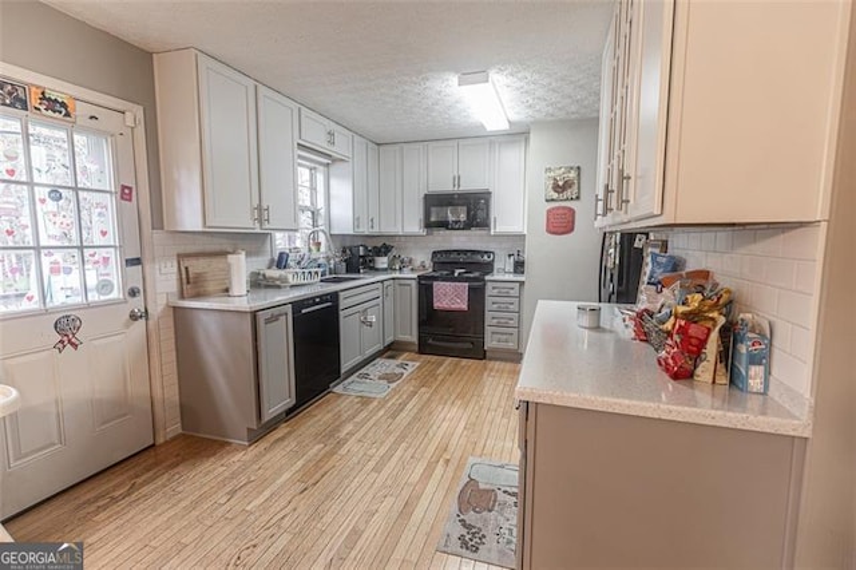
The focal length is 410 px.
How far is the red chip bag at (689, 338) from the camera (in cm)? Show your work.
Edges: (671, 330), (707, 343)
Real size ~ 11.1 cm
Size in the image = sqrt((707 - 671)**2 + (343 - 330)**2) = 38 px
Depth = focal length * real size / size in the image = 410 * 11.1 / 38 = 119.8 cm
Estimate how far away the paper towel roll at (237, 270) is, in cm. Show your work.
Edges: (236, 251), (238, 296)
Real size ~ 31.1 cm
Size in the image = sqrt((238 - 236)**2 + (296 - 251)**2) = 45 px
Depth = focal length * real size / size in the image = 410 * 31.1 / 45 = 283.4 cm
